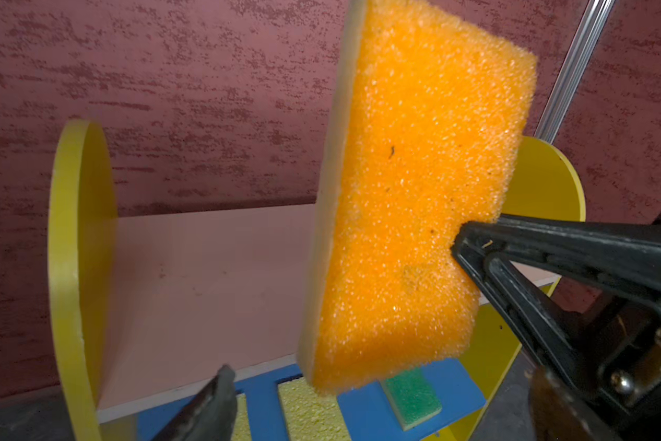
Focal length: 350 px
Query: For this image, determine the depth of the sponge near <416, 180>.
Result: About 11.4cm.
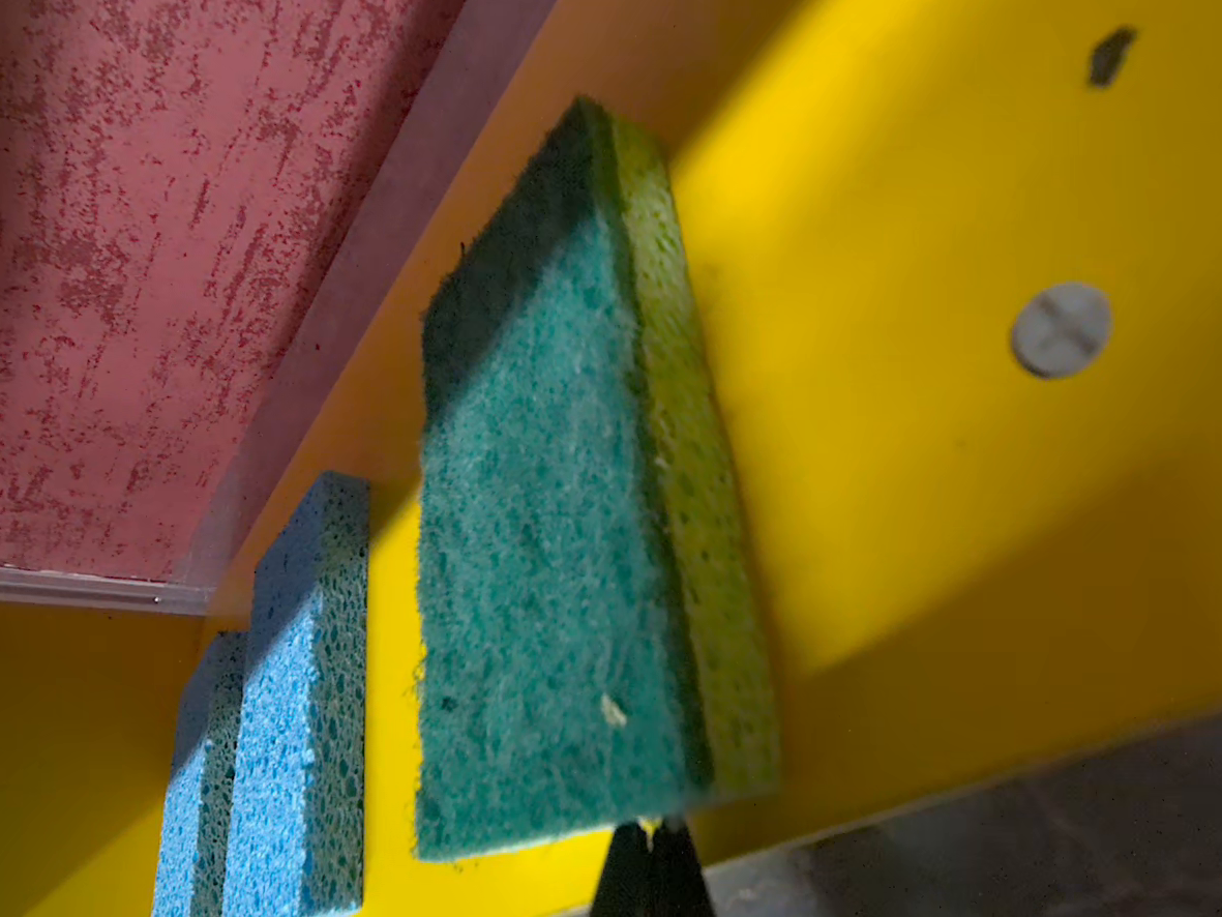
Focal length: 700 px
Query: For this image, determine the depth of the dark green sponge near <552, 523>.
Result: About 10.7cm.
